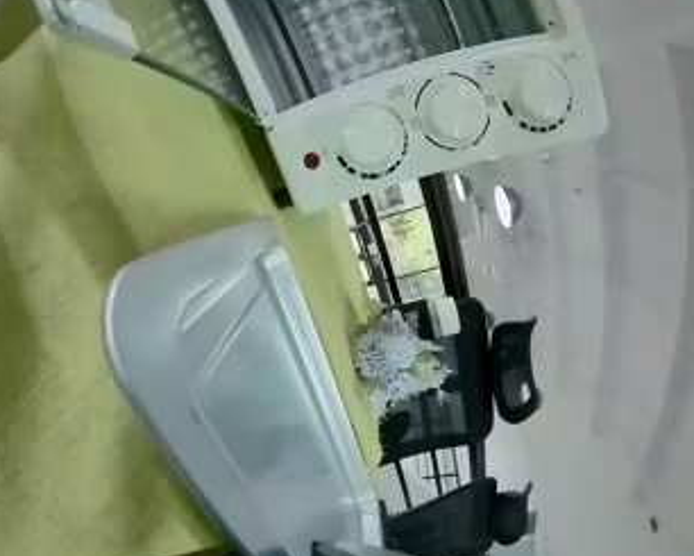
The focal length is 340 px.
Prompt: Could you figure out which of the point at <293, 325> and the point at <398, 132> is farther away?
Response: The point at <398, 132> is deeper.

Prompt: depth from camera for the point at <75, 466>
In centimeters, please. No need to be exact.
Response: 7cm, roughly.

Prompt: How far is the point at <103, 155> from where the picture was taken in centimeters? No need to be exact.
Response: I'd say 12cm.

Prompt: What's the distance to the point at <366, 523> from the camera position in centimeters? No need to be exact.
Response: 28cm, roughly.

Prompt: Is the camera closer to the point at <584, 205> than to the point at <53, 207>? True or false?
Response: False

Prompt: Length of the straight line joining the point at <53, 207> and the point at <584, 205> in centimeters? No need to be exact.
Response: My estimate is 497cm.

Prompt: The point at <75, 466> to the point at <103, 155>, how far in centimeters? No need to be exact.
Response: Best guess: 12cm.

